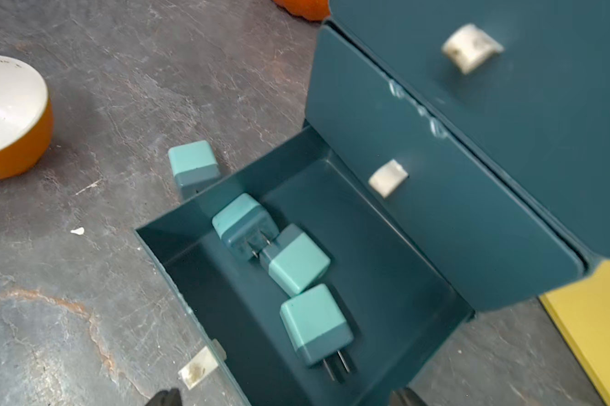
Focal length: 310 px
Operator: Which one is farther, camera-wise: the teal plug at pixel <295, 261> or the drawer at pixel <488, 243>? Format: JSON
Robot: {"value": "teal plug"}
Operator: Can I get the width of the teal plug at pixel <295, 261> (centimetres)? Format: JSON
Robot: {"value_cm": 4}
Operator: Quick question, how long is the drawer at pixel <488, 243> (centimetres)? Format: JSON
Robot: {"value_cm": 18}
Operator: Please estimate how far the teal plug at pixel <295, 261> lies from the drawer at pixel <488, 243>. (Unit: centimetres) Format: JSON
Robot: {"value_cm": 13}
